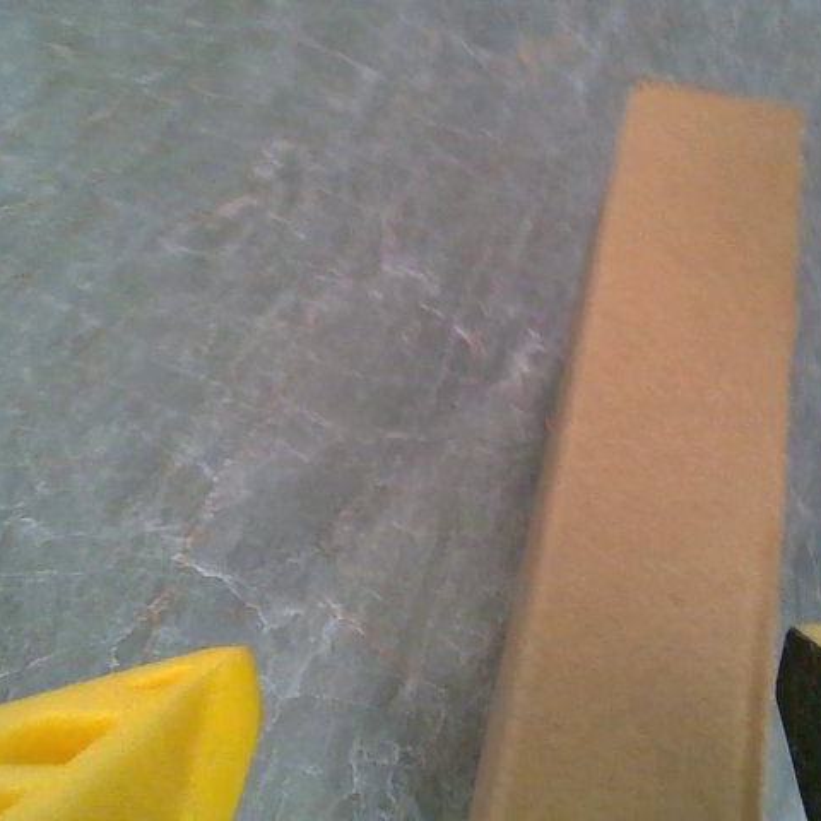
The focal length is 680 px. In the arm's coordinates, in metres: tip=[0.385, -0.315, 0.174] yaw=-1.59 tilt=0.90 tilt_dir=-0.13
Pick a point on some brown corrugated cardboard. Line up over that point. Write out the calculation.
Brown corrugated cardboard: at (631, 700)
Going straight down, the gripper lands at: (504, 670)
Error right in the image ≈ 0.020 m
Error up in the image ≈ -0.005 m
Image right, in the arm's axes = (cos(yaw), sin(yaw)) = (cos(-1.59), sin(-1.59)) = (-0.019, -1.000)
Image up, in the arm's axes = (-sin(yaw), cos(yaw)) = (1.000, -0.019)
Move = error right × image right + error up × image up = 0.020 × (-0.019, -1.000) + (-0.005) × (1.000, -0.019) = (-0.005, -0.020) m
Target = tip + move = (0.385, -0.315) + (-0.005, -0.020) = (0.380, -0.335) m
Distance to move = √((-0.005)² + (-0.020)²) = 0.021 m
Lined up to begin with (within 0.02 m)? 0.021 ≥ 0.02, so no
